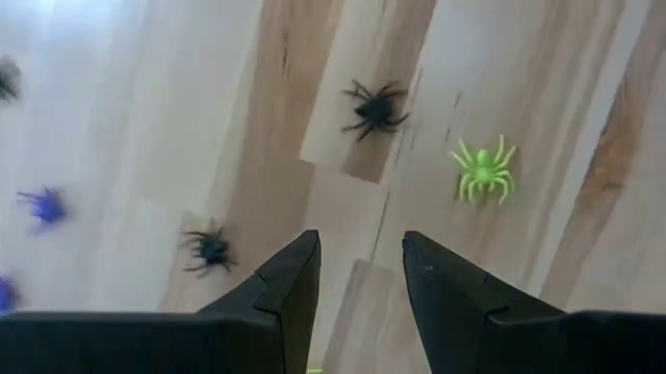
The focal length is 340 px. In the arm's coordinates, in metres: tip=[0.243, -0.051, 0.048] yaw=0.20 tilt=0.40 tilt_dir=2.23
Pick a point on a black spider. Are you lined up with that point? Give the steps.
Black spider: at (376, 110)
Spot straight below the gripper: (378, 229)
Offset right in the picture ~ -0.001 m
Offset up in the picture ~ 0.058 m
Picture right, in the arm's axes = (cos(yaw), sin(yaw)) = (cos(0.20), sin(0.20)) = (0.980, 0.199)
Picture up, in the arm's axes = (-sin(yaw), cos(yaw)) = (-0.199, 0.980)
Move = offset right * picture right + offset up * picture up = -0.001 * (0.980, 0.199) + 0.058 * (-0.199, 0.980) = (-0.013, 0.057) m
Target = tip + move = (0.243, -0.051) + (-0.013, 0.057) = (0.230, 0.006) m
Distance to move = sqrt((-0.013)**2 + 0.057**2) = 0.058 m
Lined up (within 0.02 m)? 0.058 >= 0.02, so no
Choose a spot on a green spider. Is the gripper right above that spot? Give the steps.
Green spider: at (486, 172)
Spot straight below the gripper: (378, 229)
Offset right in the picture ~ 0.050 m
Offset up in the picture ~ 0.027 m
Picture right, in the arm's axes = (cos(yaw), sin(yaw)) = (cos(0.20), sin(0.20)) = (0.980, 0.199)
Picture up, in the arm's axes = (-sin(yaw), cos(yaw)) = (-0.199, 0.980)
Move = offset right * picture right + offset up * picture up = 0.050 * (0.980, 0.199) + 0.027 * (-0.199, 0.980) = (0.044, 0.036) m
Target = tip + move = (0.243, -0.051) + (0.044, 0.036) = (0.287, -0.015) m
Distance to move = sqrt(0.044**2 + 0.036**2) = 0.057 m
Lined up (within 0.02 m)? 0.057 >= 0.02, so no
